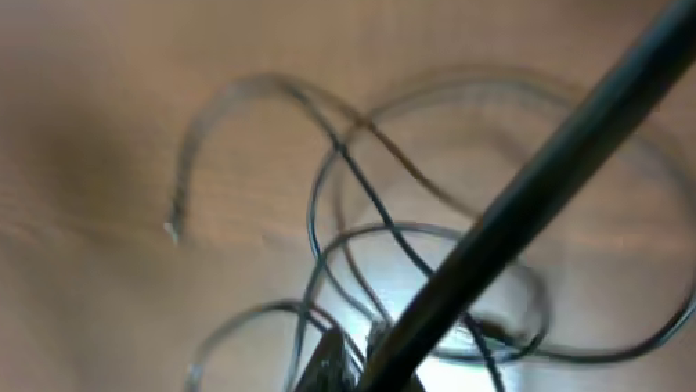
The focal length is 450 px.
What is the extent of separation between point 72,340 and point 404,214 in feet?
1.10

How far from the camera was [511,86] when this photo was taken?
0.28m

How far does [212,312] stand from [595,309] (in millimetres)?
276

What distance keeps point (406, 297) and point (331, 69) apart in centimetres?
16.5

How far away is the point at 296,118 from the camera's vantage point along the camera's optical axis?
323 millimetres

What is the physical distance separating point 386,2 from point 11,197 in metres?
0.39

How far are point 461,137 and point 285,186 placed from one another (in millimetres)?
129

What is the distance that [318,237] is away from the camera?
0.33 meters

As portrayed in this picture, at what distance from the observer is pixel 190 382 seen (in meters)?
0.37

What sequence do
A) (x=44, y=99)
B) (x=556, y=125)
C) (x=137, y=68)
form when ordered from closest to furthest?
(x=556, y=125) < (x=137, y=68) < (x=44, y=99)

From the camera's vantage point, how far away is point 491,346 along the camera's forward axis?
0.962 feet

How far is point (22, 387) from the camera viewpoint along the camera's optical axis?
438 mm

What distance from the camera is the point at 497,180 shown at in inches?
11.17

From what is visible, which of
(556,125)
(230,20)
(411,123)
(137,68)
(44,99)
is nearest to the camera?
(556,125)

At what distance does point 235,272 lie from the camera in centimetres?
34.9

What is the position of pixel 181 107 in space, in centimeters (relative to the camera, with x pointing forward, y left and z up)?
(35.2, 13.0, 6.9)

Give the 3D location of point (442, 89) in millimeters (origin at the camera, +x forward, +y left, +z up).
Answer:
(290, -61, 68)

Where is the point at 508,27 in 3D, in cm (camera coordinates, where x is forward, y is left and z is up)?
(27.5, -9.8, 10.3)

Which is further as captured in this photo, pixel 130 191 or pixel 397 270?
pixel 130 191

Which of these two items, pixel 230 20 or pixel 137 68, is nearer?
pixel 230 20

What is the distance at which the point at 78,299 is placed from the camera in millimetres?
403

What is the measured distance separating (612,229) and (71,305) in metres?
0.44

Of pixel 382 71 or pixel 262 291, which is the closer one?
pixel 382 71
